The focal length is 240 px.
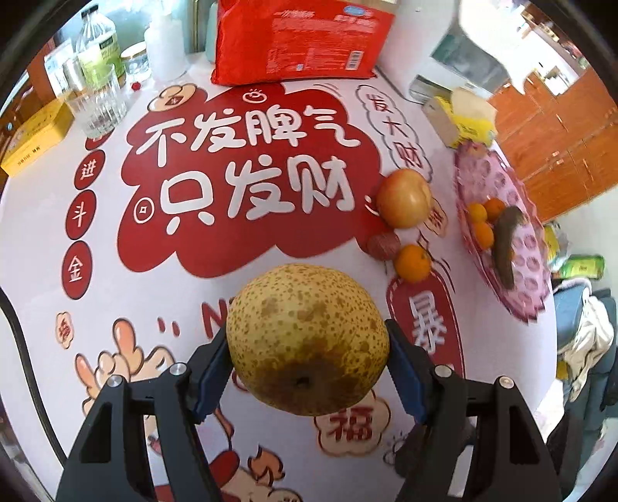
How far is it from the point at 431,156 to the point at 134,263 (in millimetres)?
427

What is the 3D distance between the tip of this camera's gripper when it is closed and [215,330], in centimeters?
10.3

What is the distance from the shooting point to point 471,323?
25.6 centimetres

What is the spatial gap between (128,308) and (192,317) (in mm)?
69

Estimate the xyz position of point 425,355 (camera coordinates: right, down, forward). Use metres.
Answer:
(0.048, 0.038, 0.083)

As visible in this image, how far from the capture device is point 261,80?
268 millimetres

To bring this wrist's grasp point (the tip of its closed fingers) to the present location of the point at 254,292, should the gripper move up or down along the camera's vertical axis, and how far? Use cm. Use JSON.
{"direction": "up", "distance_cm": 2.3}

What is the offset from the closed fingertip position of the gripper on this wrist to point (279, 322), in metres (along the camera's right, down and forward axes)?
(-0.009, -0.015, -0.052)

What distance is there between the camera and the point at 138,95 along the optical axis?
23.2 cm

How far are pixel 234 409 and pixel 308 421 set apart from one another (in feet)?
0.23

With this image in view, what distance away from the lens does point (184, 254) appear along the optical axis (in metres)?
0.20

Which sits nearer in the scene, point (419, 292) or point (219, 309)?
point (219, 309)

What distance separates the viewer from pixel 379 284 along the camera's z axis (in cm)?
23.7

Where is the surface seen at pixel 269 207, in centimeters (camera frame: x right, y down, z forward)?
(-3.8, -5.4, 23.1)

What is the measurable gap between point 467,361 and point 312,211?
0.28m

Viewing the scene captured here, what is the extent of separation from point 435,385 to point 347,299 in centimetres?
4.7

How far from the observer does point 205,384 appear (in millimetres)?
70

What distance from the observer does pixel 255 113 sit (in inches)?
10.29

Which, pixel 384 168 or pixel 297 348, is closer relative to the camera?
pixel 297 348

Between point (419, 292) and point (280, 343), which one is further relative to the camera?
point (419, 292)

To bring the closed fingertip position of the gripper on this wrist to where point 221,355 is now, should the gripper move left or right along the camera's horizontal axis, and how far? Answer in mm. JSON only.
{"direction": "left", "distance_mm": 35}

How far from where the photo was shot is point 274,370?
0.08 meters

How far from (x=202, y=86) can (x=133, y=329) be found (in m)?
0.34

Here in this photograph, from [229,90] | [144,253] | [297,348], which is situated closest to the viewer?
[297,348]

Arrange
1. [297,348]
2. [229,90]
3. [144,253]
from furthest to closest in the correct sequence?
[229,90]
[144,253]
[297,348]

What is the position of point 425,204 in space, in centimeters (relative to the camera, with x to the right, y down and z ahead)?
(11.9, -5.9, 21.6)

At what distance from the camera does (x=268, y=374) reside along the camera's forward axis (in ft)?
0.26
